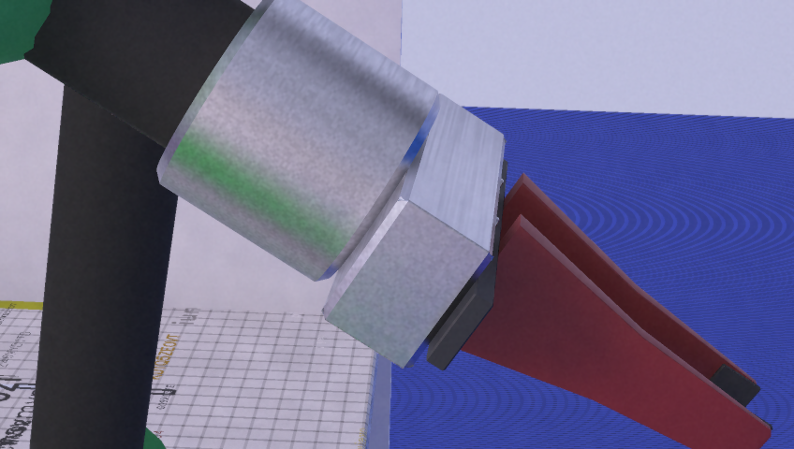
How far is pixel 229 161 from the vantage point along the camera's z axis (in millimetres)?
358

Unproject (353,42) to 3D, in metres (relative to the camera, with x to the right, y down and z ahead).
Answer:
(-0.012, -0.052, 0.374)

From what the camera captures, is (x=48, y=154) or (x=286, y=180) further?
(x=48, y=154)

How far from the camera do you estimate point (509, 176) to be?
4.00 metres

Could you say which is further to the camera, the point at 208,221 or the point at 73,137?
the point at 208,221

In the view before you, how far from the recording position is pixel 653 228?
357.7 cm

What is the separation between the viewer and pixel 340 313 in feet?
1.14

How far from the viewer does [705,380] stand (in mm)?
384

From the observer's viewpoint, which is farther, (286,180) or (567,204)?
(567,204)

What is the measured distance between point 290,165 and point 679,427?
140 millimetres

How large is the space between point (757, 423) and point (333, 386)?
0.64 metres

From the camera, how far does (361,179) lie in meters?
0.36

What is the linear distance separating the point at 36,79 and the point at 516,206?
0.77 meters

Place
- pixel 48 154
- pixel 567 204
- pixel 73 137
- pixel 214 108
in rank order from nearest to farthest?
pixel 214 108, pixel 73 137, pixel 48 154, pixel 567 204

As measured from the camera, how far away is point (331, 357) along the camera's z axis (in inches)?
41.66

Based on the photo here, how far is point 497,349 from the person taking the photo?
0.38 metres

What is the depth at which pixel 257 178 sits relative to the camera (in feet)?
1.18

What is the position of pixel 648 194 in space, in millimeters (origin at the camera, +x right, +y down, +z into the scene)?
(741, -90, 3872)

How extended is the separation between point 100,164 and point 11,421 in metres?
0.51

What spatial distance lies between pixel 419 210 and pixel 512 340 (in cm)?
6.4

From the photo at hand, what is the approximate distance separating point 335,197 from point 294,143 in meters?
0.02

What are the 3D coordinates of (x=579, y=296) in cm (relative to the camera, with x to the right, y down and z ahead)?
(5.2, 2.1, 37.3)

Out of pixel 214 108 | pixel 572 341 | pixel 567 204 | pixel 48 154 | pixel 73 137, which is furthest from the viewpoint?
pixel 567 204
